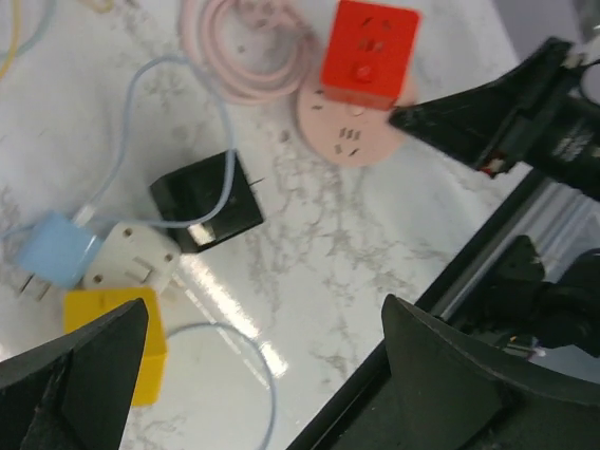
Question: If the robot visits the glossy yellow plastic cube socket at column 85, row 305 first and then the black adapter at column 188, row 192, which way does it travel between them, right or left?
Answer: right

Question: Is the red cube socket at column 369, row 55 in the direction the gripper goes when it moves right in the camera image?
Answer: yes

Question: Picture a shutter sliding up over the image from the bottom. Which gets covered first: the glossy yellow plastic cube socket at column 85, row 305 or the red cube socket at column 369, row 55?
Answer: the glossy yellow plastic cube socket

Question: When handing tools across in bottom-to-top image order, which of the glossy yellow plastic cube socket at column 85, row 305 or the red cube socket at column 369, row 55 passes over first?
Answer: the glossy yellow plastic cube socket

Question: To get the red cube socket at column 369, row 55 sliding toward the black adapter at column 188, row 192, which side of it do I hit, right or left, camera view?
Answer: right

